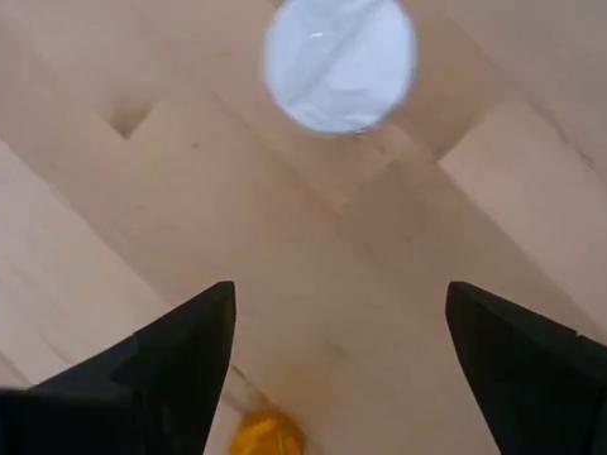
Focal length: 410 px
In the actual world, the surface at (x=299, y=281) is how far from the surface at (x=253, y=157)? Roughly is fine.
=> 6 centimeters
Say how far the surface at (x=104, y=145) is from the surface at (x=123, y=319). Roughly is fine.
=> 9 centimeters
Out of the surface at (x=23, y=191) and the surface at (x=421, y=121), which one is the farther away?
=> the surface at (x=23, y=191)
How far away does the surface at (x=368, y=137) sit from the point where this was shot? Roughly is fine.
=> 19 centimeters
